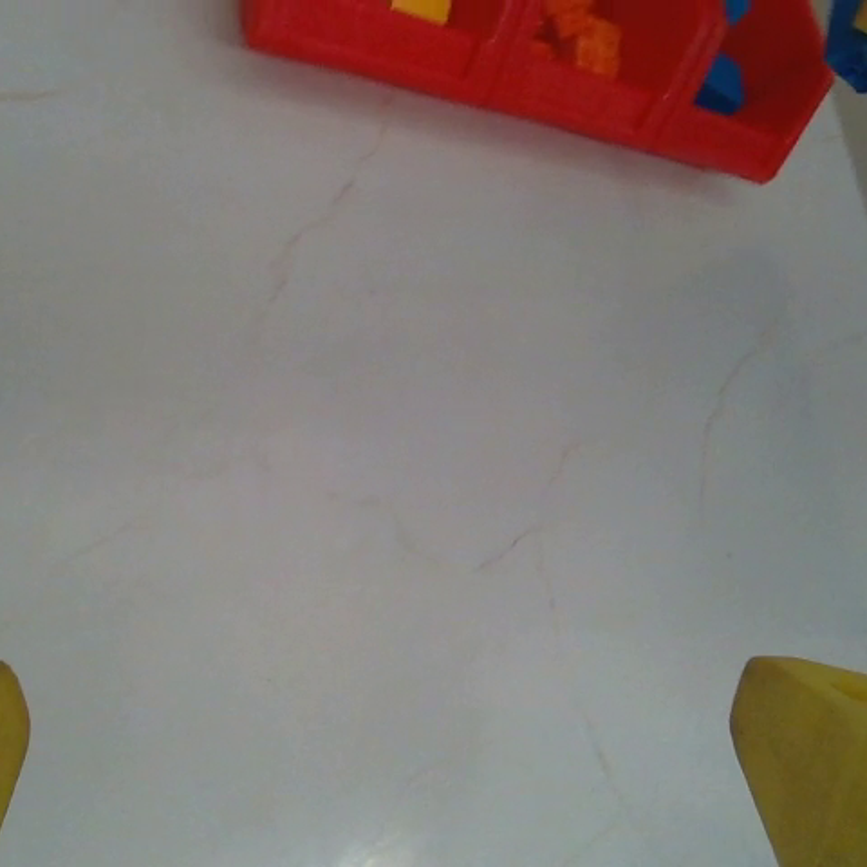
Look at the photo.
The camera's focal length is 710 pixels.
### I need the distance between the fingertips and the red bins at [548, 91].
34.1 centimeters

